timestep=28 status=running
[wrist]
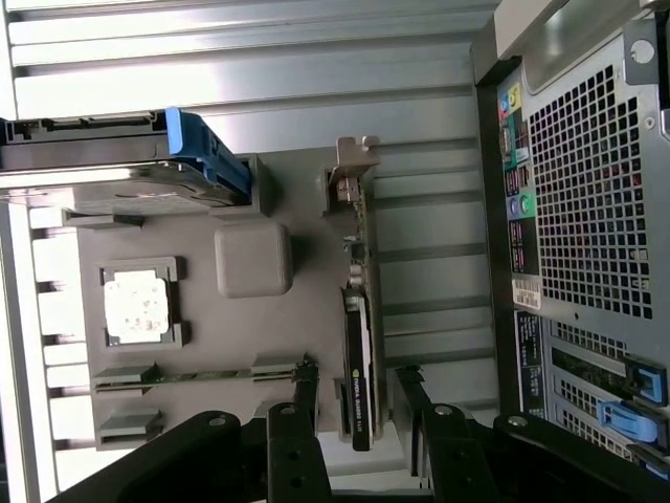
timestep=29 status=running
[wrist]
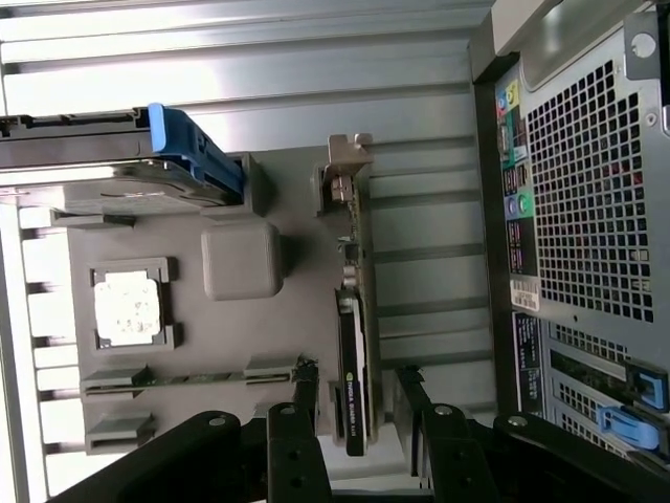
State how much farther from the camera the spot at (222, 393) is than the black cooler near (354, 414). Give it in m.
Something like 0.070 metres.

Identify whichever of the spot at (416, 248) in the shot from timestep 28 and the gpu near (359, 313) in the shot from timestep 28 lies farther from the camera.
That's the spot at (416, 248) in the shot from timestep 28.

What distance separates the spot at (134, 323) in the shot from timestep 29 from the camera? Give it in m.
I'd estimate 0.278 metres.

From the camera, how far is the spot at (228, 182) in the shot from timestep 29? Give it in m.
Estimated at 0.224 metres.

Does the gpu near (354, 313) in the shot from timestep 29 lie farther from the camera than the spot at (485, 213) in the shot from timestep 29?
No.

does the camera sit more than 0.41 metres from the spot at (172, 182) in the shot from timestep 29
No.

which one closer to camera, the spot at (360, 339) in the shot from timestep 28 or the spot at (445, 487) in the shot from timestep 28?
The spot at (445, 487) in the shot from timestep 28, I think.

